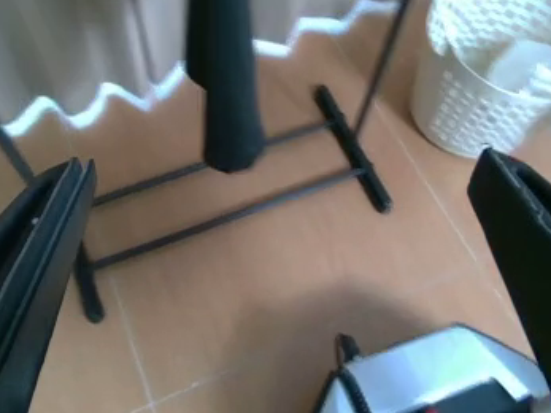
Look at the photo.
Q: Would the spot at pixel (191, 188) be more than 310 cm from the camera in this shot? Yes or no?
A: No.
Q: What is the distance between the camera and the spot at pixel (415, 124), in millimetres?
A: Approx. 1493 mm.
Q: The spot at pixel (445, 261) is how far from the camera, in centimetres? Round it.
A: Approx. 132 cm.
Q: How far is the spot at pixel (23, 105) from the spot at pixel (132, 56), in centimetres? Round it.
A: Approx. 34 cm.
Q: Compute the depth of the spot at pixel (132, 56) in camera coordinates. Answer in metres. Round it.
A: Approx. 1.27 m.
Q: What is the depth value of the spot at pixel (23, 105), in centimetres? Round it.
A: Approx. 134 cm.
